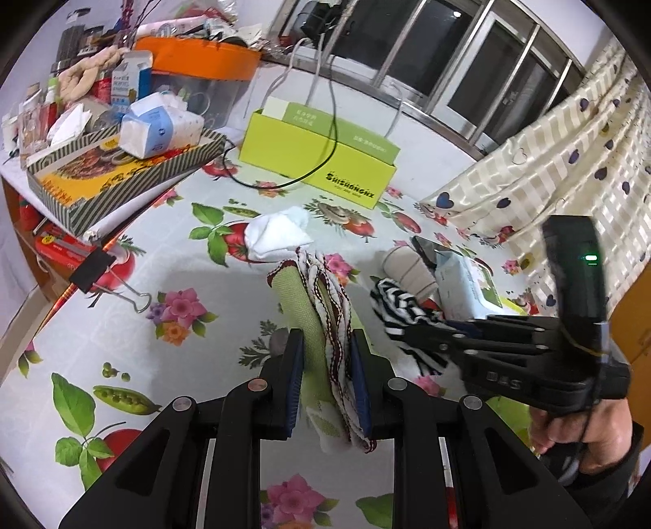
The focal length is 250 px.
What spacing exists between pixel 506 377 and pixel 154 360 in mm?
224

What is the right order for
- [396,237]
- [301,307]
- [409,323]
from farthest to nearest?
1. [396,237]
2. [409,323]
3. [301,307]

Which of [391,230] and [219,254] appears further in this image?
[391,230]

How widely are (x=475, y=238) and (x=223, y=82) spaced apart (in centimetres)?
77.0

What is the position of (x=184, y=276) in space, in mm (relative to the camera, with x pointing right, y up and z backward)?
(-128, -3, -206)

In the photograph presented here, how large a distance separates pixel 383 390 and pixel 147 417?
15.5 cm

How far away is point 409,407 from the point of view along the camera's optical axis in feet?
0.211

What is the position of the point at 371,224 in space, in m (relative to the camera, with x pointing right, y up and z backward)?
(0.082, 0.085, -0.418)

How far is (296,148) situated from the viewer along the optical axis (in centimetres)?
38.5

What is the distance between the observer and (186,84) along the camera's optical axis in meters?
0.338

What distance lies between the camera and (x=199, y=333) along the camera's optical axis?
0.585 feet

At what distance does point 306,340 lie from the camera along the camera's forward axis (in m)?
0.115

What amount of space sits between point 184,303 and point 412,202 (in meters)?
0.579

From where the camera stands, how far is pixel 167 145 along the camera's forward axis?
0.310 metres

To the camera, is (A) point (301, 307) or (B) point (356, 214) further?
(B) point (356, 214)

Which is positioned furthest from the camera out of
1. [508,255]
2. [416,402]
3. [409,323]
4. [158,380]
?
[508,255]

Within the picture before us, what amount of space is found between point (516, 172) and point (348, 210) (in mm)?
480

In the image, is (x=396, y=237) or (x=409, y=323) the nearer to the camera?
(x=409, y=323)

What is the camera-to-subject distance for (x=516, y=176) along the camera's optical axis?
1.517 feet

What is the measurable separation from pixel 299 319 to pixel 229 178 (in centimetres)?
31.3

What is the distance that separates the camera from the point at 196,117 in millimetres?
342

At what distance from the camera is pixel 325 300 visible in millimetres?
118

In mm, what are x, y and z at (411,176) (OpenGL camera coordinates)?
(225, 247, -577)
